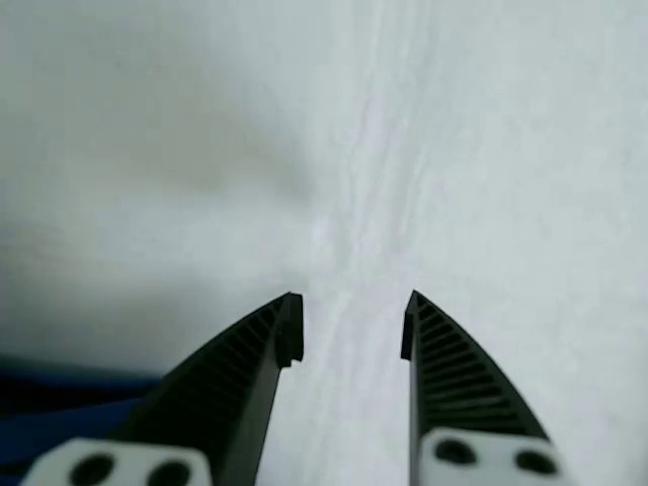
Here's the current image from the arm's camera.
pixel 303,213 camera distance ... 15.8 centimetres
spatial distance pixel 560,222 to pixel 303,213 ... 8.9 centimetres
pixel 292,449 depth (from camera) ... 19.7 centimetres
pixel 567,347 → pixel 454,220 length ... 7.1 centimetres
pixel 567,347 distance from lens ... 17.7 centimetres
